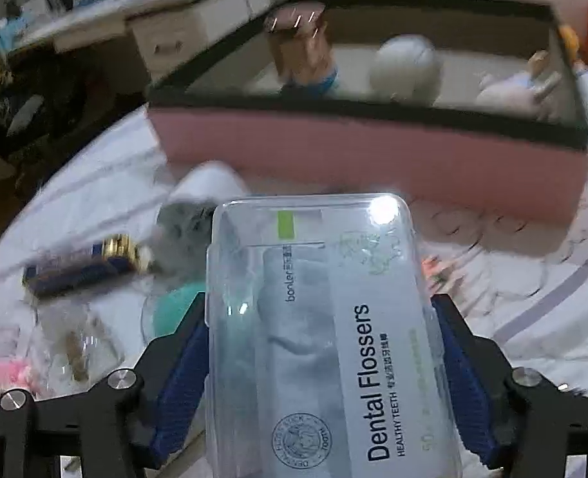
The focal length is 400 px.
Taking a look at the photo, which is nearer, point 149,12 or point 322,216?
point 322,216

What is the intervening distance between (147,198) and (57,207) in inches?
3.59

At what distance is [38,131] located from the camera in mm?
1535

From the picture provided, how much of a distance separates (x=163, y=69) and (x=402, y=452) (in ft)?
4.315

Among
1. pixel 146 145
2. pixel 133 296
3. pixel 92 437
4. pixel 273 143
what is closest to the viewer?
pixel 92 437

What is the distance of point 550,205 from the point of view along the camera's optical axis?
165 mm

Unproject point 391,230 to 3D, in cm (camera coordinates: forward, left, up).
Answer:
(10.6, -2.6, 0.2)

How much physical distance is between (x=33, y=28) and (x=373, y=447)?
245.7 cm

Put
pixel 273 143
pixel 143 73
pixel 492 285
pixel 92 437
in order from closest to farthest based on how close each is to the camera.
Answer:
pixel 92 437, pixel 492 285, pixel 273 143, pixel 143 73

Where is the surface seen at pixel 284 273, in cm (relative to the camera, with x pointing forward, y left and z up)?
(10.1, 0.2, -0.9)

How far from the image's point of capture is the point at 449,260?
0.570 feet

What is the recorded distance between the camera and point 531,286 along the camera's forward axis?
151 millimetres

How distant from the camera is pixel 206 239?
18.0 cm

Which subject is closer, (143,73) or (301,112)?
(301,112)

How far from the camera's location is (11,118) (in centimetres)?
141.8

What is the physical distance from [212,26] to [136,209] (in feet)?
3.245

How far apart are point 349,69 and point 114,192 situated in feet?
0.734

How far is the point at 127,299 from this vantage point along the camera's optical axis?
19.9cm

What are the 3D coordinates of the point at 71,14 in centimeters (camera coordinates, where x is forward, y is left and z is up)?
(154.3, 115.6, 109.3)

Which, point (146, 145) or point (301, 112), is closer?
point (301, 112)

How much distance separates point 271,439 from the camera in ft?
0.272

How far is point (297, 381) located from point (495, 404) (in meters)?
0.044

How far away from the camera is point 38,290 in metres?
0.208
